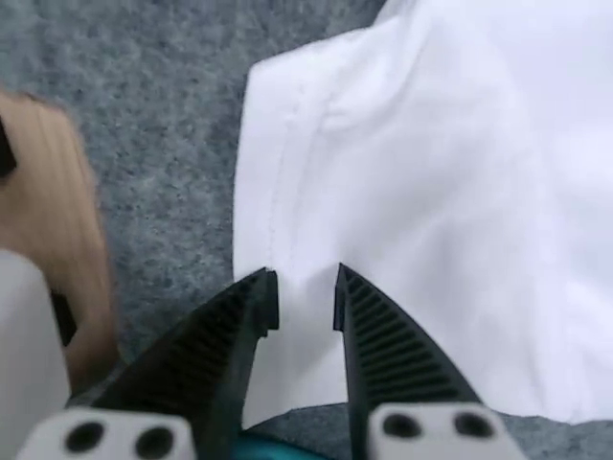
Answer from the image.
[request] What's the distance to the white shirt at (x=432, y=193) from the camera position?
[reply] 11.7 cm
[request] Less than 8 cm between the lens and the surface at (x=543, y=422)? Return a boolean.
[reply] false
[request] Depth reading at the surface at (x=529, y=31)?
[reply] 10.0 cm
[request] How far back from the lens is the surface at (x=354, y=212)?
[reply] 11.7 cm
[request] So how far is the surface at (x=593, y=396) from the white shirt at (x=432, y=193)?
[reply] 9.5 cm
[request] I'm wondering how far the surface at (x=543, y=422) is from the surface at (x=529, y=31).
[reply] 15.1 cm
